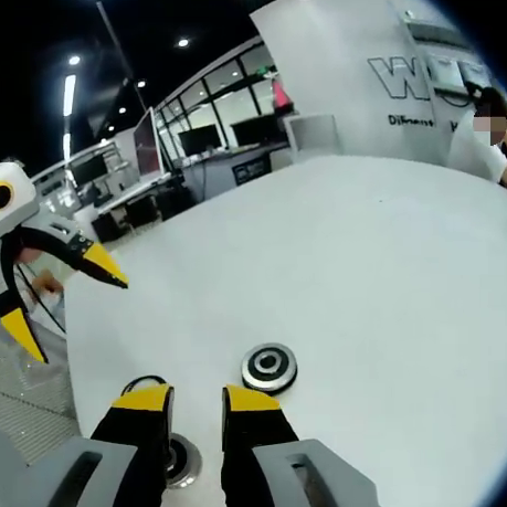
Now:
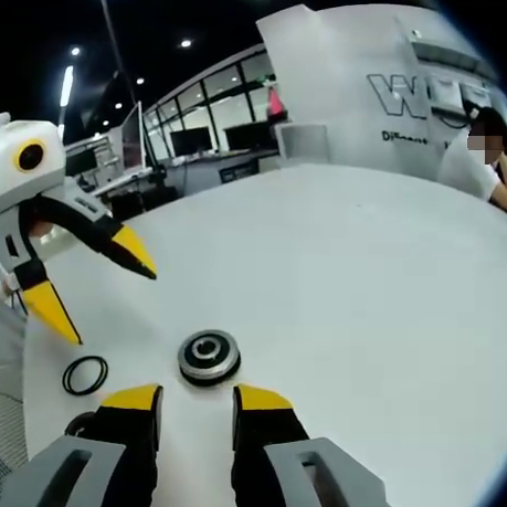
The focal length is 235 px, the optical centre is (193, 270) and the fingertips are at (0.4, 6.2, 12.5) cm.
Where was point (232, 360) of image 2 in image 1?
[291, 373]
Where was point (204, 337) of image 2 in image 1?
[265, 351]
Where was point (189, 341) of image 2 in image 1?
[251, 355]
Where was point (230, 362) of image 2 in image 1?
[289, 375]
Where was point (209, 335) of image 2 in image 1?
[269, 349]
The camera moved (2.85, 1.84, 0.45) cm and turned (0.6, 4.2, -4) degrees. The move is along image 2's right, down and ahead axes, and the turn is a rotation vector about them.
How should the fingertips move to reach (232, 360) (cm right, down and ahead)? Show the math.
In image 1: (291, 373)
Lens distortion: too large to triangulate
Estimated depth ≈ 14.1 cm
Right of the camera ≈ 2.5 cm
Down from the camera ≈ 5.8 cm
Offset = (right, down, depth) − fingertips = (2.5, 5.8, 14.1) − (0.4, 6.2, 12.5) = (2.1, -0.4, 1.6) cm
Is that point where the fingertips would close? no
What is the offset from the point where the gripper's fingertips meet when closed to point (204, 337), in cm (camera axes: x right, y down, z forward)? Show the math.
In image 1: (265, 351)
Lens distortion: too large to triangulate
Estimated depth ≈ 16.1 cm
Right of the camera = (x − centre x) × depth ÷ focal length = (204 − 193) × 16.1 ÷ 235 = 0.8 cm
Down from the camera = (y − centre y) × depth ÷ focal length = (337 − 270) × 16.1 ÷ 235 = 4.6 cm
Offset = (right, down, depth) − fingertips = (0.8, 4.6, 16.1) − (0.4, 6.2, 12.5) = (0.4, -1.6, 3.6) cm
Is that point where the fingertips would close? no
